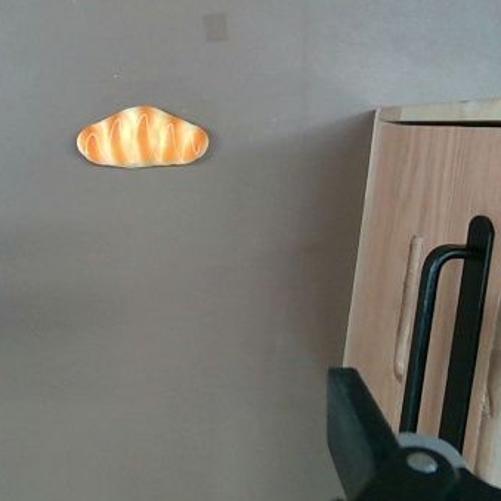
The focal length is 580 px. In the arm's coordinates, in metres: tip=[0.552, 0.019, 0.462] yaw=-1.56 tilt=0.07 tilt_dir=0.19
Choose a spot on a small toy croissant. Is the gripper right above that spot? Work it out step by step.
Small toy croissant: pixel (142, 138)
Going straight down, the gripper lands at: (190, 178)
Offset right in the picture ~ -0.048 m
Offset up in the picture ~ 0.046 m
Picture right, in the arm's axes = (cos(yaw), sin(yaw)) = (cos(-1.56), sin(-1.56)) = (0.011, -1.000)
Picture up, in the arm's axes = (-sin(yaw), cos(yaw)) = (1.000, 0.011)
Move = offset right * picture right + offset up * picture up = -0.048 * (0.011, -1.000) + 0.046 * (1.000, 0.011) = (0.045, 0.049) m
Goal = tip + move = (0.552, 0.019) + (0.045, 0.049) = (0.597, 0.068) m
Length of the move = sqrt(0.045**2 + 0.049**2) = 0.067 m
Lined up (within 0.02 m)? 0.067 >= 0.02, so no
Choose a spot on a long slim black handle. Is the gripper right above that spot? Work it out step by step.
Long slim black handle: pixel (454, 324)
Going straight down, the gripper lands at: (190, 178)
Offset right in the picture ~ 0.188 m
Offset up in the picture ~ -0.080 m
Picture right, in the arm's axes = (cos(yaw), sin(yaw)) = (cos(-1.56), sin(-1.56)) = (0.011, -1.000)
Picture up, in the arm's axes = (-sin(yaw), cos(yaw)) = (1.000, 0.011)
Move = offset right * picture right + offset up * picture up = 0.188 * (0.011, -1.000) + (-0.080) * (1.000, 0.011) = (-0.078, -0.189) m
Goal = tip + move = (0.552, 0.019) + (-0.078, -0.189) = (0.474, -0.170) m
Length of the move = sqrt((-0.078)**2 + (-0.189)**2) = 0.204 m
Lined up (within 0.02 m)? 0.204 >= 0.02, so no
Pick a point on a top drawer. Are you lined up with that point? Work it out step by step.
Top drawer: pixel (436, 250)
Going straight down, the gripper lands at: (190, 178)
Offset right in the picture ~ 0.162 m
Offset up in the picture ~ -0.020 m
Picture right, in the arm's axes = (cos(yaw), sin(yaw)) = (cos(-1.56), sin(-1.56)) = (0.011, -1.000)
Picture up, in the arm's axes = (-sin(yaw), cos(yaw)) = (1.000, 0.011)
Move = offset right * picture right + offset up * picture up = 0.162 * (0.011, -1.000) + (-0.020) * (1.000, 0.011) = (-0.018, -0.162) m
Goal = tip + move = (0.552, 0.019) + (-0.018, -0.162) = (0.534, -0.143) m
Length of the move = sqrt((-0.018)**2 + (-0.162)**2) = 0.163 m
Lined up (within 0.02 m)? 0.163 >= 0.02, so no
